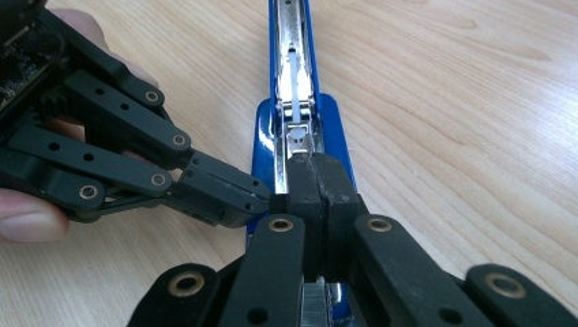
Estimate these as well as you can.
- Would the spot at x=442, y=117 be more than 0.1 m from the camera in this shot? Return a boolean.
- True
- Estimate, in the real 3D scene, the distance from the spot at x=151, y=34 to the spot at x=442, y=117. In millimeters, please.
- Estimated: 228 mm.
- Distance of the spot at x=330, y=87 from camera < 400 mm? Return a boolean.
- True
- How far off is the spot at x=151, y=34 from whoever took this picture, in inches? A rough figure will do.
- It's 9 in away.
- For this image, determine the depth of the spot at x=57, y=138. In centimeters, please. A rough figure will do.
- Around 10 cm.
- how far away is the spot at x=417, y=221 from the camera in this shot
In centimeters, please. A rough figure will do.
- Estimated at 15 cm.
